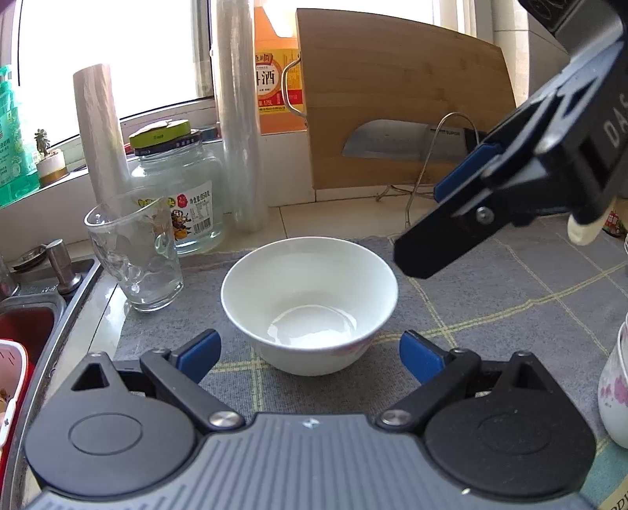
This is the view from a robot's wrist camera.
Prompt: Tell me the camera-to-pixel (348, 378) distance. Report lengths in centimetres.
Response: 17.6 centimetres

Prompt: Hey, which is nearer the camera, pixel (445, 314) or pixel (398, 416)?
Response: Pixel (398, 416)

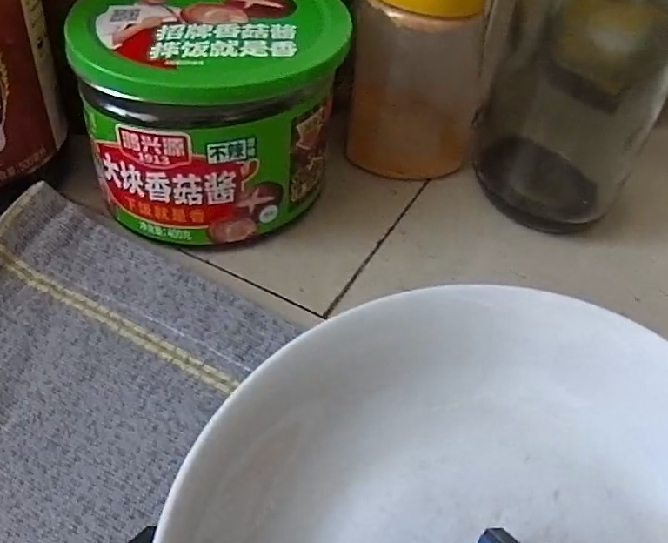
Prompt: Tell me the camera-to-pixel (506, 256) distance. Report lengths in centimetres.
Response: 26.1 centimetres

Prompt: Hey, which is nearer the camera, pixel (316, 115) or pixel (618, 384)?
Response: Pixel (618, 384)

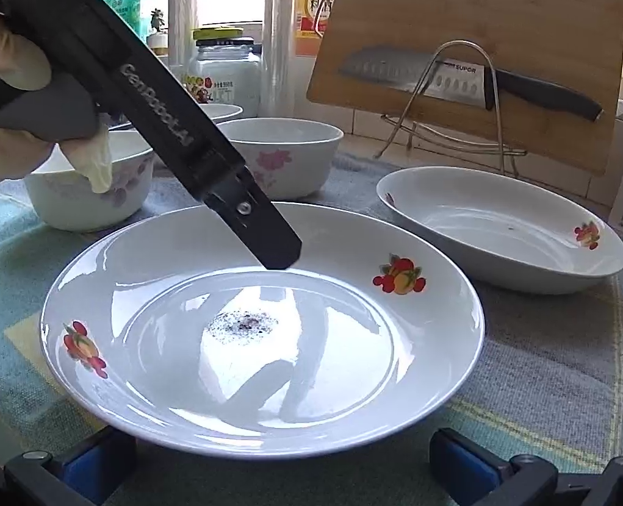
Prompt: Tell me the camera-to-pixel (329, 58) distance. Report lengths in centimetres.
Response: 53.6 centimetres

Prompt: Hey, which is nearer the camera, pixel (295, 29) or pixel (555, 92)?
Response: Pixel (555, 92)

